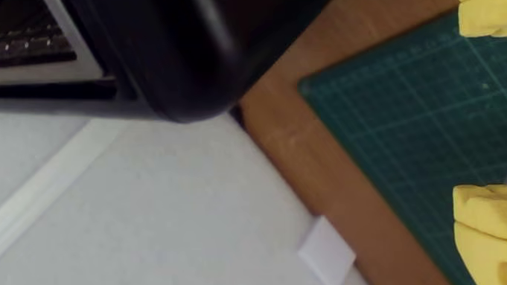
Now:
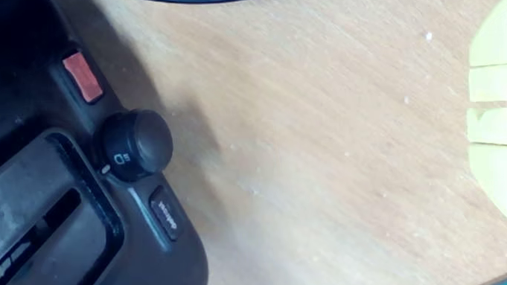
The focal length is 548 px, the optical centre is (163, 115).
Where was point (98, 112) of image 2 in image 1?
out of view
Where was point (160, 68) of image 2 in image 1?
out of view
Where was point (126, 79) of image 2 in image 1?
out of view
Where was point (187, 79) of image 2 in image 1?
out of view
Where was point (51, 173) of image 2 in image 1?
out of view
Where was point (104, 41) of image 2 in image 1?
out of view
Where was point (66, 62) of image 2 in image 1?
out of view
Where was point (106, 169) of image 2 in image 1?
out of view
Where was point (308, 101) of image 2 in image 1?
out of view
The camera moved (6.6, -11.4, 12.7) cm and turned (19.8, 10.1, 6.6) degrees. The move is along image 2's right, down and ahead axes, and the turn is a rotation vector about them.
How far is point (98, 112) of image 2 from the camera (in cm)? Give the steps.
Same point in image 1: out of view, so can't triangulate
Depth ~ 29.2 cm
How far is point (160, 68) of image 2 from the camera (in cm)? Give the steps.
Same point in image 1: out of view, so can't triangulate
Depth ~ 33.2 cm
